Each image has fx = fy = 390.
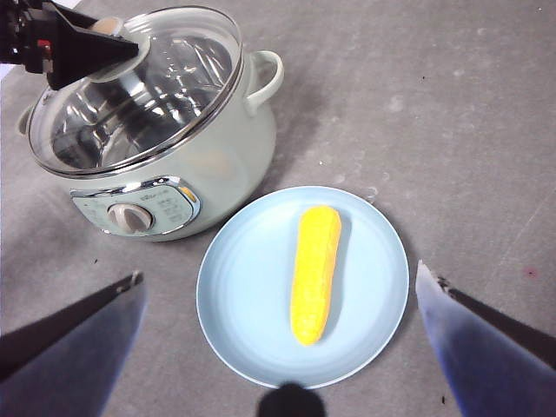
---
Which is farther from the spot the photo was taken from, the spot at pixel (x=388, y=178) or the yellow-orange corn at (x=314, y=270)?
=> the spot at pixel (x=388, y=178)
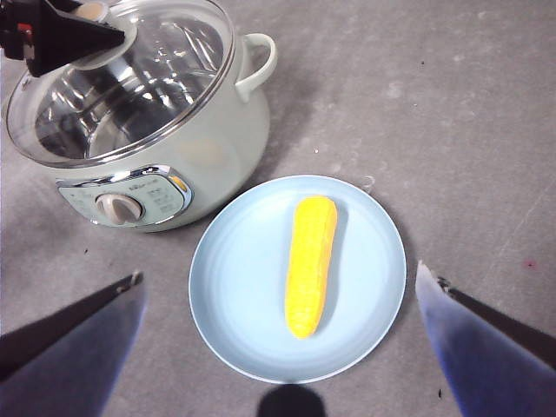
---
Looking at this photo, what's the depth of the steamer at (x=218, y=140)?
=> 360 mm
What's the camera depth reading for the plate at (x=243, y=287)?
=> 376 mm
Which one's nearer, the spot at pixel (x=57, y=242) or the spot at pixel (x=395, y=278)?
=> the spot at pixel (x=395, y=278)
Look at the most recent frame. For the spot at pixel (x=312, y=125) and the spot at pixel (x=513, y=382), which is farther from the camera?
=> the spot at pixel (x=312, y=125)
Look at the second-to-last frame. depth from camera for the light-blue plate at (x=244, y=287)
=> 390 mm
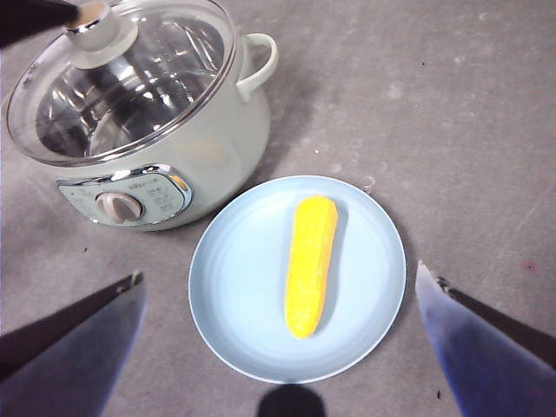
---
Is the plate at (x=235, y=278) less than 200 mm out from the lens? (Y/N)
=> N
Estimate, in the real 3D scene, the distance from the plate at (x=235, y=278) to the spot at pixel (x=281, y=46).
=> 356 mm
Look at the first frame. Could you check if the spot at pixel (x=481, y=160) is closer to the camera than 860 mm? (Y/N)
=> Y
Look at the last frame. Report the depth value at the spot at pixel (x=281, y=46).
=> 566 mm
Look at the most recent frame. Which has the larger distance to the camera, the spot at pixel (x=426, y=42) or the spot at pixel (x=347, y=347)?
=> the spot at pixel (x=426, y=42)
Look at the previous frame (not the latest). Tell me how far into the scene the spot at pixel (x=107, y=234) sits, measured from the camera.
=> 457 mm
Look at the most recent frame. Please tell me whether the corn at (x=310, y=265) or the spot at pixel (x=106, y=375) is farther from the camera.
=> the corn at (x=310, y=265)
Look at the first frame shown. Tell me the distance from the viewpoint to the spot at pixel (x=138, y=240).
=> 425 mm
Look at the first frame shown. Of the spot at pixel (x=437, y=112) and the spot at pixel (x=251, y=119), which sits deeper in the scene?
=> the spot at pixel (x=437, y=112)
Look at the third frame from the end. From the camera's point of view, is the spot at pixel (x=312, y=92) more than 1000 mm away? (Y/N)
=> N
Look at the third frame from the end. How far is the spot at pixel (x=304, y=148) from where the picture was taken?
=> 480 mm
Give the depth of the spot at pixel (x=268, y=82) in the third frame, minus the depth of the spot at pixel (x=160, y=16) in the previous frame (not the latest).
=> 88 mm
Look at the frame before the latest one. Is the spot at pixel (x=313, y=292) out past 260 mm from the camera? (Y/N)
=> Y
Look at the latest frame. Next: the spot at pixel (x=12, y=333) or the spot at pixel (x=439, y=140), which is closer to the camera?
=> the spot at pixel (x=12, y=333)
